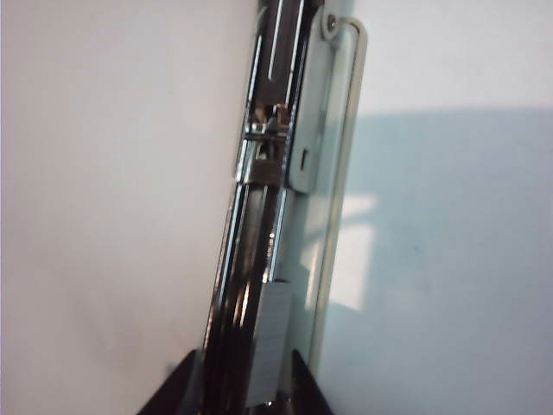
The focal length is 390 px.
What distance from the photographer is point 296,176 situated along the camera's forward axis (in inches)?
4.47

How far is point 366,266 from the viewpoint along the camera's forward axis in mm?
131

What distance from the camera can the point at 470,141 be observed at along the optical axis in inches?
4.78

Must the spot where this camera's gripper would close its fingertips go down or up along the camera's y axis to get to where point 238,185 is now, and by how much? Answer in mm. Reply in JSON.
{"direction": "up", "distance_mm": 43}

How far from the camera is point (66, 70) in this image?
6.97 inches

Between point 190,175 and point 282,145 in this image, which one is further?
point 190,175

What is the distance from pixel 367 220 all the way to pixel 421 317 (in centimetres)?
3.5

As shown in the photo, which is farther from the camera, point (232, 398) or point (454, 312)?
point (454, 312)

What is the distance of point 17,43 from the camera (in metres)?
0.188

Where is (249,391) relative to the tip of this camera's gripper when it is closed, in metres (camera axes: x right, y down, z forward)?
(0.001, 0.006, -0.003)

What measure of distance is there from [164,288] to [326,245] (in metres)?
0.069

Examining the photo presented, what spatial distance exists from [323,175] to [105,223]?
0.098 m

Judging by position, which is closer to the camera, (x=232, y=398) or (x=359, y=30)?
(x=232, y=398)

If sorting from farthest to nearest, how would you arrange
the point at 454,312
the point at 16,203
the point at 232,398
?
the point at 16,203 → the point at 454,312 → the point at 232,398

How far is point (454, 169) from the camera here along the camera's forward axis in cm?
12.3

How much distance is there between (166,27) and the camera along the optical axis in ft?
0.524

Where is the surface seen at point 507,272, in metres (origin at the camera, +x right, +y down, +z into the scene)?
(0.067, 0.020, 0.117)

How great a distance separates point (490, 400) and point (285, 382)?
0.062 m

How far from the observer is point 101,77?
170 millimetres

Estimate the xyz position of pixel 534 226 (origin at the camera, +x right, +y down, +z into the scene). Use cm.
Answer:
(7.4, 0.6, 11.5)

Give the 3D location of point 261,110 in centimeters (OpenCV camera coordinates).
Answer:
(-0.6, -2.7, 11.2)

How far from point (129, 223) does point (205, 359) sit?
0.085 meters

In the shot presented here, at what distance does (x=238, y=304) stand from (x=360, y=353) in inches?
2.15

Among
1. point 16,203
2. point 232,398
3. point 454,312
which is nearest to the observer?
point 232,398

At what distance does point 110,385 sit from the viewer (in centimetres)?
16.4

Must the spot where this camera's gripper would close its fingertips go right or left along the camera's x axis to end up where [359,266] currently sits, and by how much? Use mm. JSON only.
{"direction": "right", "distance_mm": 35}

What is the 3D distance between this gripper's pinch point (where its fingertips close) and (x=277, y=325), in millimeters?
11
